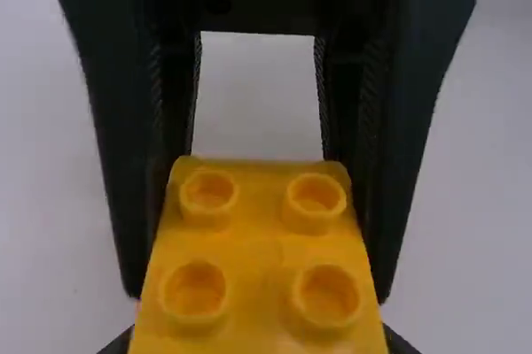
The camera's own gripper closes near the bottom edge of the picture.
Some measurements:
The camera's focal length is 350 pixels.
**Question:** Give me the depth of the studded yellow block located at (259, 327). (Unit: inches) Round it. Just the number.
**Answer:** 2

